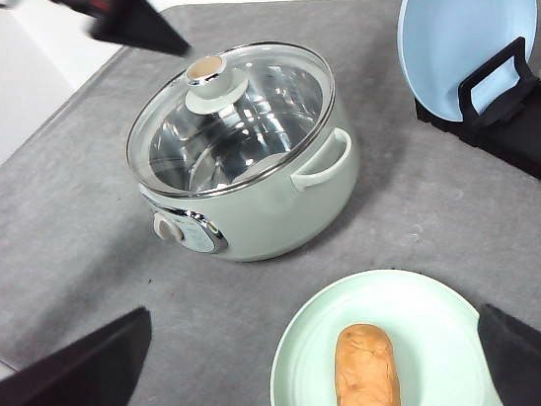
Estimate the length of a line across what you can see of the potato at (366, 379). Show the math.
Actual size ≈ 5.1 cm
Edges: (335, 384), (397, 375)
Size in pixels = √((397 − 335)² + (384 − 375)²) = 63 px
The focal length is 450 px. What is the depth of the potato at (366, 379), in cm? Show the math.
Distance from the camera = focal length × actual size / size in pixels = 450 × 5.1 / 63 = 36.4 cm
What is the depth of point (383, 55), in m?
0.703
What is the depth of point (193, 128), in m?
0.559
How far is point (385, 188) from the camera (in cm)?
53.8
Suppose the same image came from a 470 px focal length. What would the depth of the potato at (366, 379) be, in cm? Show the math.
Distance from the camera = focal length × actual size / size in pixels = 470 × 5.1 / 63 = 38.0 cm
